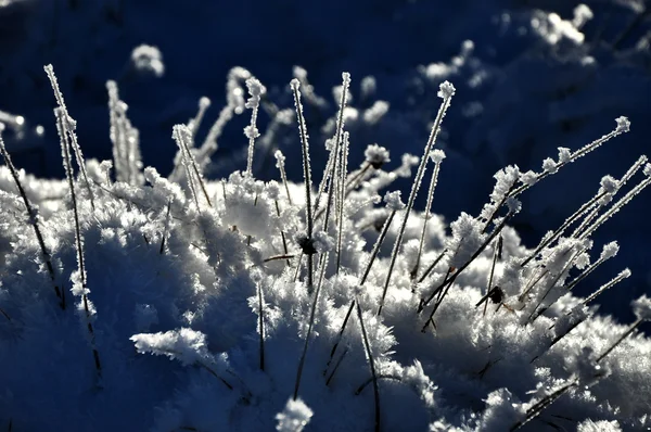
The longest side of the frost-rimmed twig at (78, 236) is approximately 10.0 centimeters.
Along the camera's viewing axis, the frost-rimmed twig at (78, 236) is 33.5 centimeters out.
